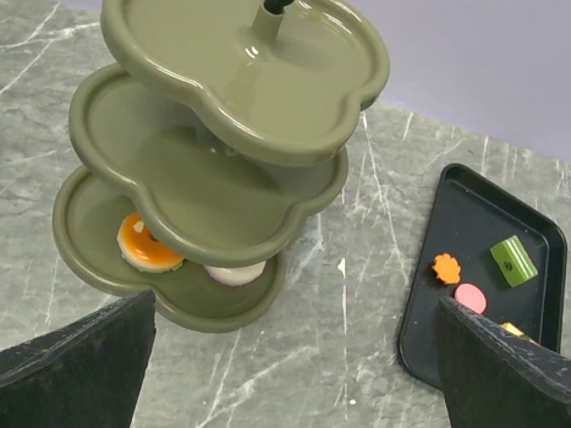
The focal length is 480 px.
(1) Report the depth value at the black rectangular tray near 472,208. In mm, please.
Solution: 716 millimeters
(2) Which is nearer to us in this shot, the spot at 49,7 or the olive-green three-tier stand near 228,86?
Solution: the olive-green three-tier stand near 228,86
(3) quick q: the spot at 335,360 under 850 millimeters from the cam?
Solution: yep
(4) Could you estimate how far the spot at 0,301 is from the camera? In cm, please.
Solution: 44.8 centimeters
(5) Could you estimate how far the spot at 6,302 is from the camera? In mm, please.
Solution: 450 millimeters
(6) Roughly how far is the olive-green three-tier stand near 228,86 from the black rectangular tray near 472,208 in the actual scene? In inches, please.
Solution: 20.4 inches
